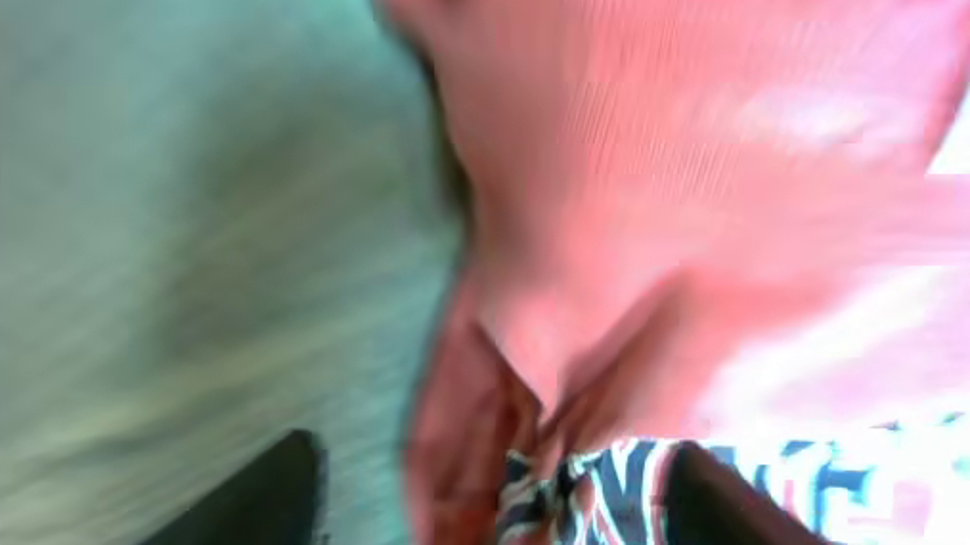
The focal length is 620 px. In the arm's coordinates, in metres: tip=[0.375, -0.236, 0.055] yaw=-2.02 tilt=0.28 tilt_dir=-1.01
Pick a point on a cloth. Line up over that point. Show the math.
Cloth: at (791, 29)
Spot straight below the gripper: (456, 323)
Gap right in the image ~ 0.073 m
Gap up in the image ~ 0.071 m
Image right, in the arm's axes = (cos(yaw), sin(yaw)) = (cos(-2.02), sin(-2.02)) = (-0.434, -0.901)
Image up, in the arm's axes = (-sin(yaw), cos(yaw)) = (0.901, -0.434)
Move = gap right * image right + gap up * image up = 0.073 * (-0.434, -0.901) + 0.071 * (0.901, -0.434) = (0.032, -0.097) m
Target = tip + move = (0.375, -0.236) + (0.032, -0.097) = (0.407, -0.333) m
Distance to move = sqrt(0.032**2 + (-0.097)**2) = 0.102 m
Lined up already (within 0.02 m)? 0.102 >= 0.02, so no
